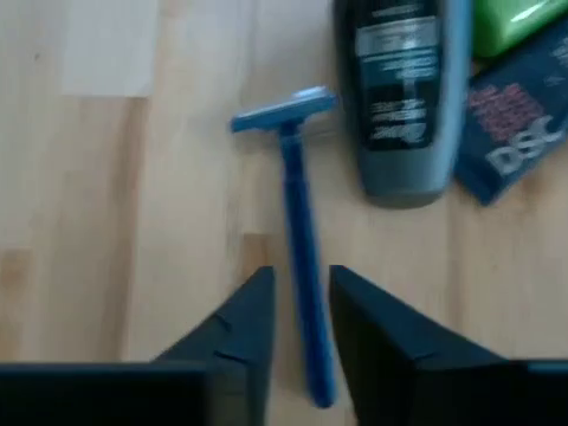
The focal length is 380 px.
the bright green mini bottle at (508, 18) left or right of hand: right
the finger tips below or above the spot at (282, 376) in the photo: above
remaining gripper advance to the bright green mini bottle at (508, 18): 57 mm
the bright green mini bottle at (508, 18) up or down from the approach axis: up
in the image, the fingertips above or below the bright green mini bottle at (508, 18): below
